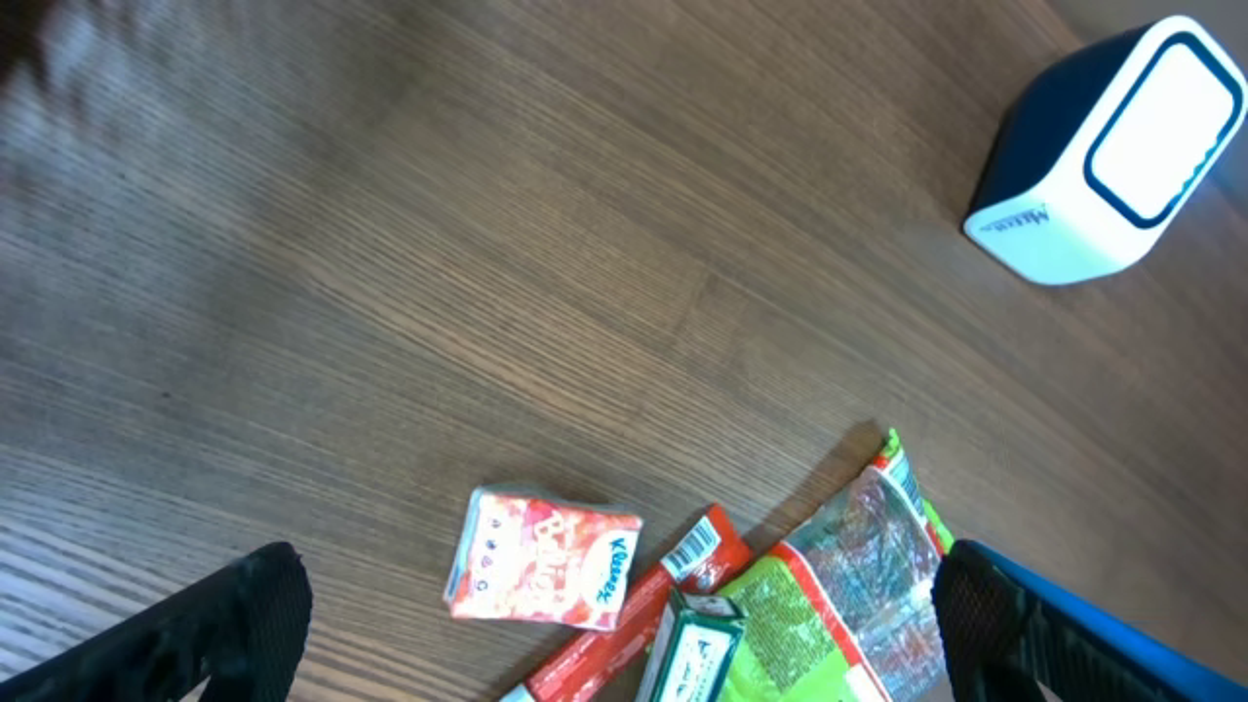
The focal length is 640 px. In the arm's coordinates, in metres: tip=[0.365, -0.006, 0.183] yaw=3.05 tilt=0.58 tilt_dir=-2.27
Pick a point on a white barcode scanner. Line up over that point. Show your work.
White barcode scanner: pixel (1124, 119)
Spot straight below the gripper: (462, 432)
Error right in the picture ≈ 0.321 m
Error up in the picture ≈ 0.160 m
Picture right, in the arm's axes = (cos(yaw), sin(yaw)) = (cos(3.05), sin(3.05)) = (-0.996, 0.091)
Picture up, in the arm's axes = (-sin(yaw), cos(yaw)) = (-0.091, -0.996)
Move = error right × picture right + error up × picture up = 0.321 × (-0.996, 0.091) + 0.160 × (-0.091, -0.996) = (-0.334, -0.130) m
Target = tip + move = (0.365, -0.006) + (-0.334, -0.130) = (0.031, -0.136) m
Length of the move = √((-0.334)² + (-0.130)²) = 0.358 m
Already lined up (within 0.02 m)? 0.358 ≥ 0.02, so no
